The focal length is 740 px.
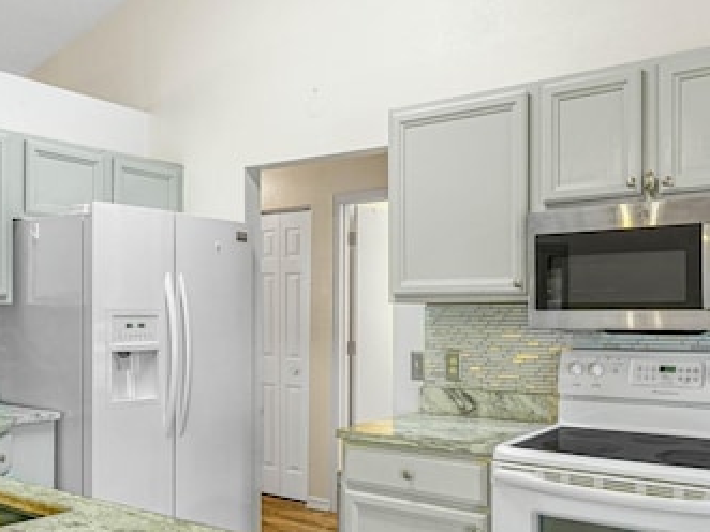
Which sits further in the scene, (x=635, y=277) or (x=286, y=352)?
(x=286, y=352)

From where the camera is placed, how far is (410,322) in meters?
3.78

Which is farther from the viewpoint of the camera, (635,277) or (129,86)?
(129,86)

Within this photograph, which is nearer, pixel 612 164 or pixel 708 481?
pixel 708 481

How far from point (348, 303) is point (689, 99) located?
9.62 ft

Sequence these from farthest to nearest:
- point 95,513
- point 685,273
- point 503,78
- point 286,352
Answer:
point 286,352
point 503,78
point 685,273
point 95,513

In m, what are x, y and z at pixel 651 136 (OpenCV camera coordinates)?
(0.90, -0.39, 2.26)

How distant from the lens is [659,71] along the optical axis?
2254 mm

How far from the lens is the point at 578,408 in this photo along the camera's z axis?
8.40 feet

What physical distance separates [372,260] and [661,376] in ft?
8.53

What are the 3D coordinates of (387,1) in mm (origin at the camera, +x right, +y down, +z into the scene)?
(143, -1149, 3287)

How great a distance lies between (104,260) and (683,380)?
2.18 m

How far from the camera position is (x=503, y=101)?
2555 mm

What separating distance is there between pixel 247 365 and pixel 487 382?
4.10 ft

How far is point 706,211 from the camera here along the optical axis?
6.89 ft

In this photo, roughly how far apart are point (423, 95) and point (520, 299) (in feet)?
3.55

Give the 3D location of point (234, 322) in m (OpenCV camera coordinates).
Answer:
(-0.57, 0.27, 3.49)

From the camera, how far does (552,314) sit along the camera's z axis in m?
2.37

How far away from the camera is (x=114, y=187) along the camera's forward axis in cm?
372

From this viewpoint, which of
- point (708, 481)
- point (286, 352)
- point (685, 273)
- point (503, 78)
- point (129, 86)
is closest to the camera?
point (708, 481)

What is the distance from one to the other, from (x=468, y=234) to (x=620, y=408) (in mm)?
790

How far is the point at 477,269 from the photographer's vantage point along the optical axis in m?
2.59

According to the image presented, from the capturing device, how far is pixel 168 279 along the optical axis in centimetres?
317
